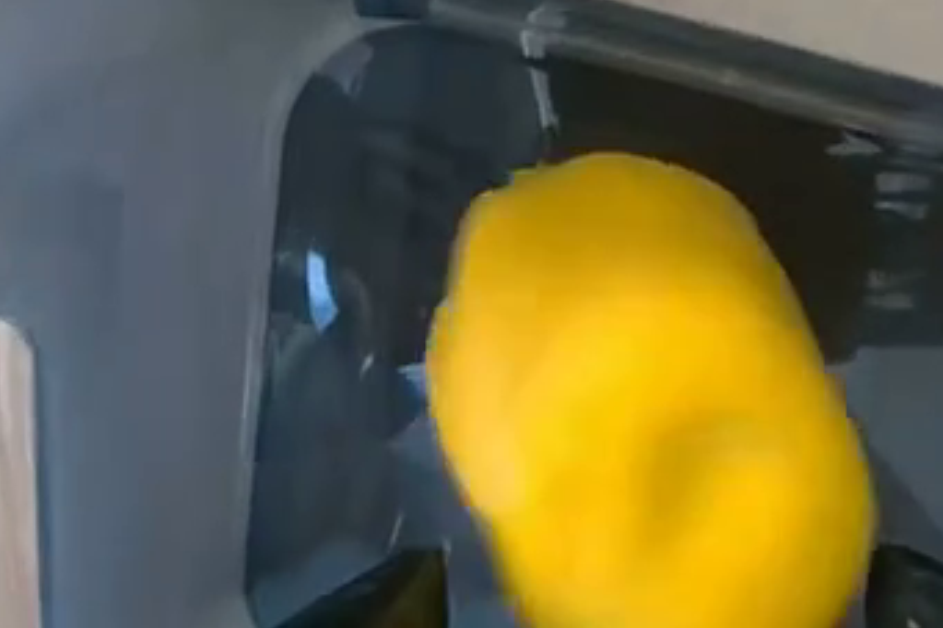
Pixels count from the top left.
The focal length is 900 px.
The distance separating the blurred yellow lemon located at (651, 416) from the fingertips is 26 mm.
